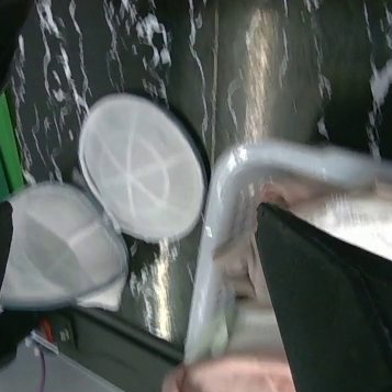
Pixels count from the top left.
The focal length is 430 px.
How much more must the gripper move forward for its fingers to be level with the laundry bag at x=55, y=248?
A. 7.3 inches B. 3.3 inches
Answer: A.
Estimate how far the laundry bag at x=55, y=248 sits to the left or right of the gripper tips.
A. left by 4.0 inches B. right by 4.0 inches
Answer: A.
